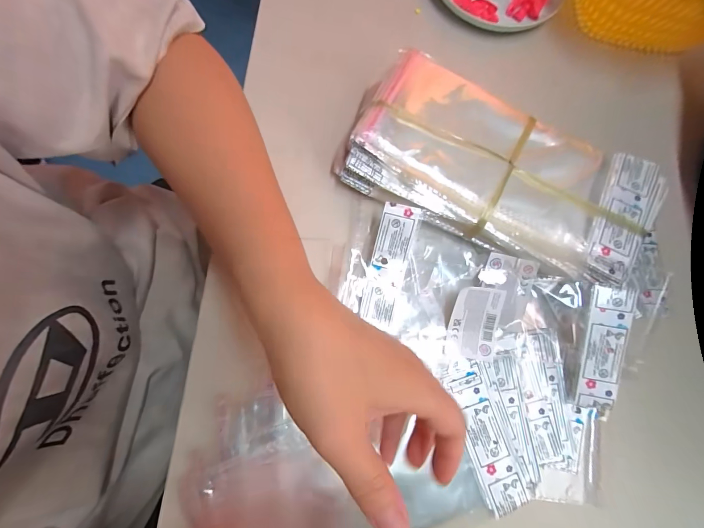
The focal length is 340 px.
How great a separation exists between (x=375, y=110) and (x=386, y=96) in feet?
0.045

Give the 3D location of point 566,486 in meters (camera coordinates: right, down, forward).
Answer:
(0.170, 0.176, 0.267)

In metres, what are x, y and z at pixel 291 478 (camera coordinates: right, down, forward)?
(-0.045, 0.159, 0.250)

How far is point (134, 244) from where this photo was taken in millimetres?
338

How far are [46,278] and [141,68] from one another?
0.460ft

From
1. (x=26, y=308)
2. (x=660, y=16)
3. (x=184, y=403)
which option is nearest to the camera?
(x=26, y=308)

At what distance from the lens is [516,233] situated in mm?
273

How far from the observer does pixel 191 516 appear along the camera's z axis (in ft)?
0.776

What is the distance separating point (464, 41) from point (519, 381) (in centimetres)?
34.4

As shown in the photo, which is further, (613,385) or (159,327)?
(159,327)

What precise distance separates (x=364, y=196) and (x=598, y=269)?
0.647ft

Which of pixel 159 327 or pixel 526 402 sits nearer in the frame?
pixel 526 402

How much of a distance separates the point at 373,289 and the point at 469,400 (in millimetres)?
116

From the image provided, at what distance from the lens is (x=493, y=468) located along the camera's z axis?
26.0cm

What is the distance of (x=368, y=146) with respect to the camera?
0.268 m

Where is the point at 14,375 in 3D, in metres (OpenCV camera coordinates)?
(-0.192, 0.064, 0.192)

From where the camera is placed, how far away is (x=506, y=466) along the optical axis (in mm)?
261

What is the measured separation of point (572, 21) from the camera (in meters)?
0.352

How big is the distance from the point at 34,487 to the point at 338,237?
0.299 meters

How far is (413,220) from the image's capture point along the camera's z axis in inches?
10.82

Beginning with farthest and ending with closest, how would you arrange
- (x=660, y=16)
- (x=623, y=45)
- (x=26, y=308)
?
1. (x=623, y=45)
2. (x=660, y=16)
3. (x=26, y=308)

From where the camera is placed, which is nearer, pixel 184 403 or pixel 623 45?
pixel 184 403

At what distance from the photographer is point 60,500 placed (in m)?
0.262
